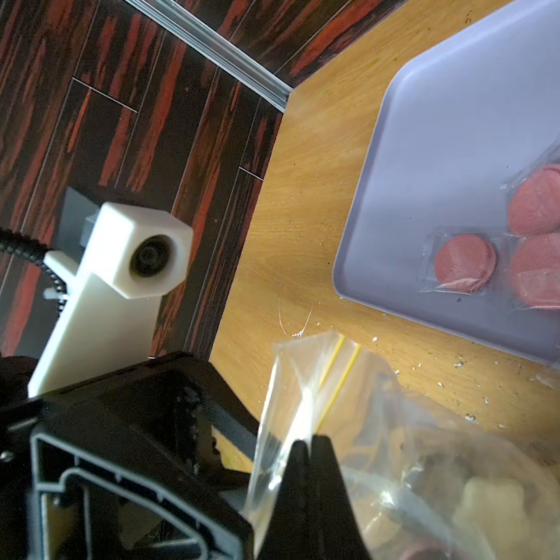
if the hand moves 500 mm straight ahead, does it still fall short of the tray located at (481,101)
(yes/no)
no
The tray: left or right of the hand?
I'd say right.
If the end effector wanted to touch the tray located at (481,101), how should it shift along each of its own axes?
Move the gripper 158 mm right, 94 mm up and 255 mm forward.
